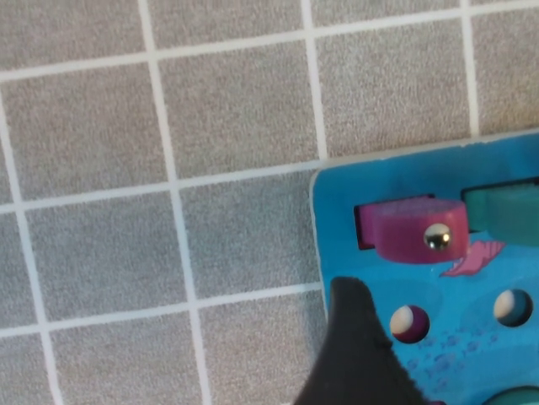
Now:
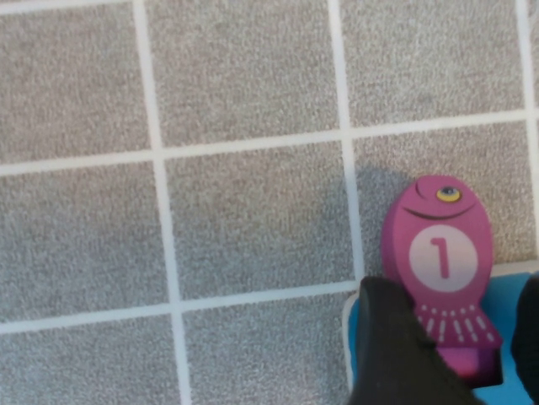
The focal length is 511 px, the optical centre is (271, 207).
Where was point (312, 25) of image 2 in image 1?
out of view
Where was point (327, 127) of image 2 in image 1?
[292, 28]
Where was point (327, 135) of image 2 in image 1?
[293, 35]
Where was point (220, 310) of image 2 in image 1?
[208, 187]
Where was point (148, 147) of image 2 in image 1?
[142, 50]
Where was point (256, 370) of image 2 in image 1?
[240, 235]
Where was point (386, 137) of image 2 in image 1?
[342, 36]
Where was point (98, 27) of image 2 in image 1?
out of view
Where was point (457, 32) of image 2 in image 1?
out of view
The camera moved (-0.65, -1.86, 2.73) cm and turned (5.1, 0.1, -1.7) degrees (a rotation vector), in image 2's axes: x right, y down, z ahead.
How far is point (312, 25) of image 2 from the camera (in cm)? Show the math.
Same point in image 1: out of view, so can't triangulate
Estimated depth ≈ 12.7 cm
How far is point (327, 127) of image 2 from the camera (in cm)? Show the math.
Same point in image 1: (292, 28)
Lens distortion: small
With the camera's turn undone = (292, 28) rotated by (-5.1, -0.1, 1.7) degrees = (295, 78)
Parallax in y = 78 − 127 = -49 px
Pixels from centre = 78 − 207 = -129 px
Depth = (focal length × move down − pixels from centre × move ahead) ÷ parallax = (511 × (-1.86) − (-129) × 2.73) ÷ (-49) = (-950.46 − (-352.17)) ÷ (-49) = -598.29 ÷ (-49) = 12.2 cm
